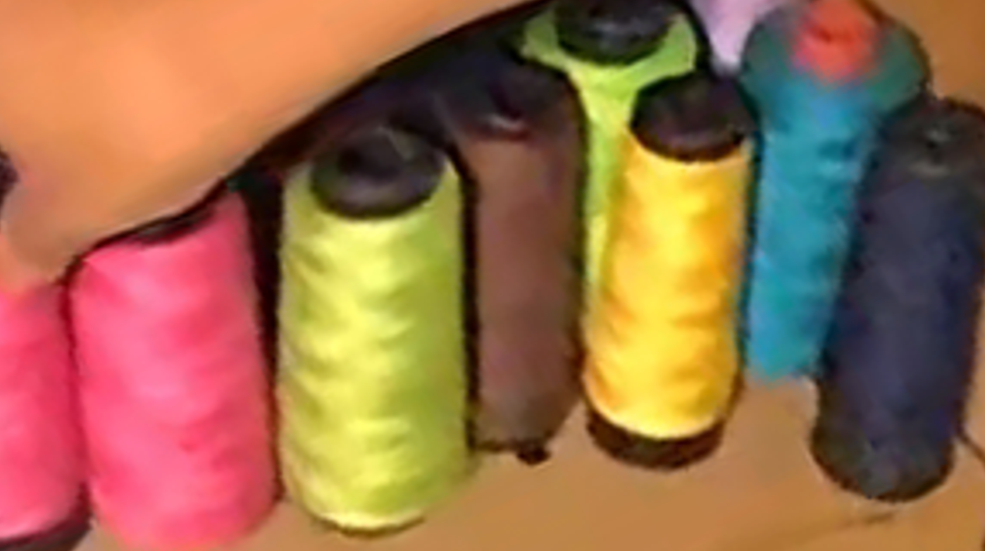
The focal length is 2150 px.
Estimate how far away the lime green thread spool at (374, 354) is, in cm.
56.6
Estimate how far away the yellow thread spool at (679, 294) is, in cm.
59.7
